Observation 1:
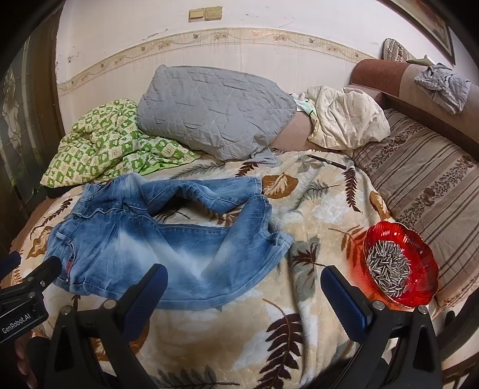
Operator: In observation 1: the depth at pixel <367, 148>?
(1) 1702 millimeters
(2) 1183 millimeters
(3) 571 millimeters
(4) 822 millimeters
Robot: 3
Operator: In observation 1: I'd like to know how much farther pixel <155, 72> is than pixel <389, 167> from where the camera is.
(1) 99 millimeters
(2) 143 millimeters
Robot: 2
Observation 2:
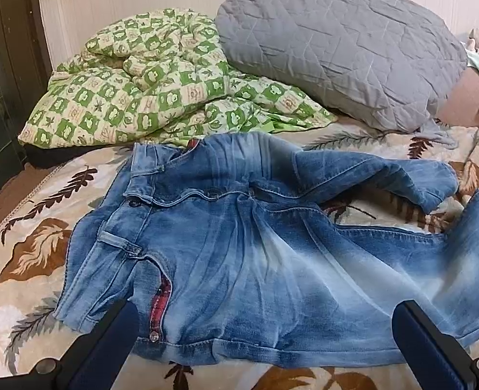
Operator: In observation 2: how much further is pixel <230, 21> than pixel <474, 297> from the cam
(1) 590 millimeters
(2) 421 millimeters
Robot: 2
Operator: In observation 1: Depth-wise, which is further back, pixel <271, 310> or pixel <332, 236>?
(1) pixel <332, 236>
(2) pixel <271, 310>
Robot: 1
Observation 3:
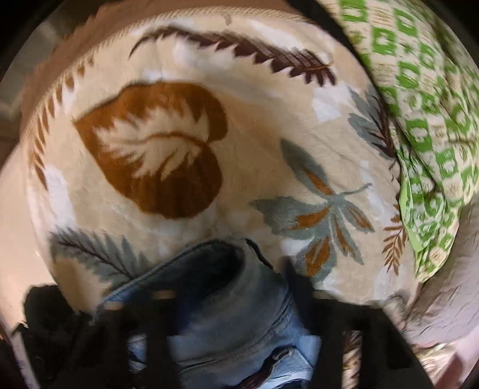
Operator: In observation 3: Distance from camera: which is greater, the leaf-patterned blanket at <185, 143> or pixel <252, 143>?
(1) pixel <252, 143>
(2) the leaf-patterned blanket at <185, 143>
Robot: 1
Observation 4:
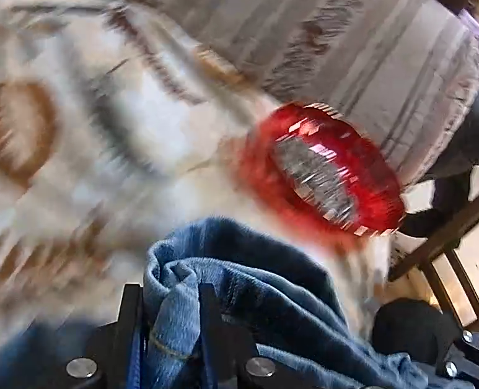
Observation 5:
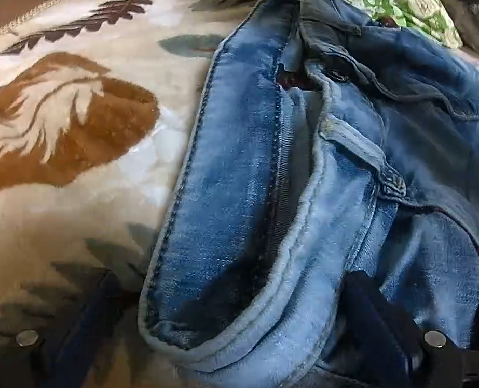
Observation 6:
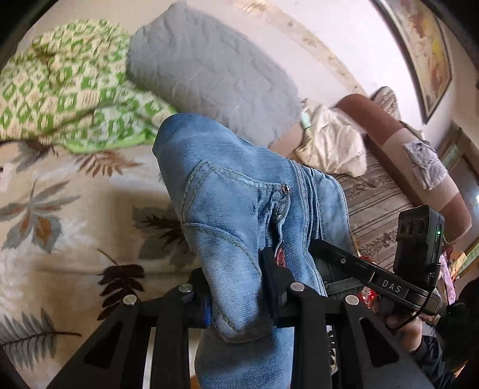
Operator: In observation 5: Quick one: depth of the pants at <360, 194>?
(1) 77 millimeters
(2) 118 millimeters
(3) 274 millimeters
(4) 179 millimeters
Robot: 2
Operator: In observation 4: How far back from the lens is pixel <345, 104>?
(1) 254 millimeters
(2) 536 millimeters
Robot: 2
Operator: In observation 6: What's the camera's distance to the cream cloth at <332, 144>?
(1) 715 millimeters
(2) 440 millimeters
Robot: 1
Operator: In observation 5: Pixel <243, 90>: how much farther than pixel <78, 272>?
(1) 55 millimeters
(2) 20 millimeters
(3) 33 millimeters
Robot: 1
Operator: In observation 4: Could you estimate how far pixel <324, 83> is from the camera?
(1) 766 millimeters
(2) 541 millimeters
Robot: 2
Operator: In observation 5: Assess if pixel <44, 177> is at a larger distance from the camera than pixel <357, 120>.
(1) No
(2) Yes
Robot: 1
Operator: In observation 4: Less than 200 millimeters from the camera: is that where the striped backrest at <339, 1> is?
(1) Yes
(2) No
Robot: 2
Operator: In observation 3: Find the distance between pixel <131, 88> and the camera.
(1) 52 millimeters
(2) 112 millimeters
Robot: 2
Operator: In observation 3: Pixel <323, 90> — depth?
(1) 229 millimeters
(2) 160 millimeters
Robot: 2
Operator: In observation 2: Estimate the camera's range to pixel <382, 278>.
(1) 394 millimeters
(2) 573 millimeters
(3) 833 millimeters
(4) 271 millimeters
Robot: 4
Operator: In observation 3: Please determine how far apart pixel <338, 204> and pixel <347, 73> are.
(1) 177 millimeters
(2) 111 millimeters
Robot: 1
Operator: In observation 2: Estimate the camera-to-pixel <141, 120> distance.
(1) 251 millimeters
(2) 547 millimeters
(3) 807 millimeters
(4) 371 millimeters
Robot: 2
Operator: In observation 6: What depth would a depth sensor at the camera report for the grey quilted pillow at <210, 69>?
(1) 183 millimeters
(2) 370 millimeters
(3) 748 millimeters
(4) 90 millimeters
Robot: 2
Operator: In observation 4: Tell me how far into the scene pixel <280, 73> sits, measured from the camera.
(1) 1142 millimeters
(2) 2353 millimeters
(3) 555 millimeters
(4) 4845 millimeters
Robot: 3
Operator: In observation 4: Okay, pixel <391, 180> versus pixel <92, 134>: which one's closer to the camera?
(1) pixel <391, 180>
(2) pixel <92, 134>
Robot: 2
